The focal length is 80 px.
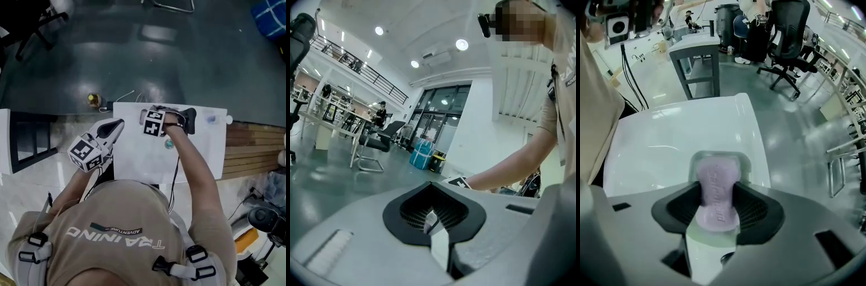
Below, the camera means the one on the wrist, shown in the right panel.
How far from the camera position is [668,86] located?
1256 millimetres

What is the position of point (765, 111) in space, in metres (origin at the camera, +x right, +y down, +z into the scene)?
(0.446, -0.324, 0.795)

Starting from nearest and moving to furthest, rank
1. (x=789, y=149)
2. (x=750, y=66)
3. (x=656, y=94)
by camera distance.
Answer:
(x=789, y=149)
(x=750, y=66)
(x=656, y=94)

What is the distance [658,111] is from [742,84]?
1.09 m

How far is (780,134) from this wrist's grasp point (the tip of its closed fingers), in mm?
835

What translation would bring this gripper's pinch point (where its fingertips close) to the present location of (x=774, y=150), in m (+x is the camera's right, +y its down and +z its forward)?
(0.458, 0.016, 0.568)

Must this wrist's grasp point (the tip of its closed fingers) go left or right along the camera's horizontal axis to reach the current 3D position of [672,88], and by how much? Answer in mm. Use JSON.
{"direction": "left", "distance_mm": 891}

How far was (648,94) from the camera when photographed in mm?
1244

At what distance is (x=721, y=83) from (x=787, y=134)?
3.207 feet

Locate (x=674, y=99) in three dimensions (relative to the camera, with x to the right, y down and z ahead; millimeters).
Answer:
(-788, -706, 1145)

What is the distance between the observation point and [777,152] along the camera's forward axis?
0.67 metres

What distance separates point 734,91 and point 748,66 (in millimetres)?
719

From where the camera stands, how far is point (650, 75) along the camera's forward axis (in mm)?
1525

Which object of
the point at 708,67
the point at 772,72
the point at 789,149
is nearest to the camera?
the point at 789,149

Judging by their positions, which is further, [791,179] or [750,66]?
[750,66]

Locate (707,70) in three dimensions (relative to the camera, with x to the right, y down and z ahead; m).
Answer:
(-0.158, -0.792, 0.736)

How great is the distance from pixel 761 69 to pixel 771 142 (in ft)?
3.46

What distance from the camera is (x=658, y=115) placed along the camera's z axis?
15.0 cm

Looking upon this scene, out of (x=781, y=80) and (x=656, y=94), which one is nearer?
(x=781, y=80)

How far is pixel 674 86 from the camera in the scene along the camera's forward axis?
1.25 metres

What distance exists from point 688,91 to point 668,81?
1.14 meters

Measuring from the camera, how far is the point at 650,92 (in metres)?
1.25

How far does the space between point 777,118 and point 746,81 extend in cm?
64.1

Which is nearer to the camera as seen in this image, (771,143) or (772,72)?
(771,143)

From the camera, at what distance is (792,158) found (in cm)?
64.3

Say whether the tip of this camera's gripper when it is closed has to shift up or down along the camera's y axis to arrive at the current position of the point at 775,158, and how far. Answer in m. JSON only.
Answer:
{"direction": "down", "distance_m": 0.081}

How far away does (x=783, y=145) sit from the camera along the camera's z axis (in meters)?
0.68
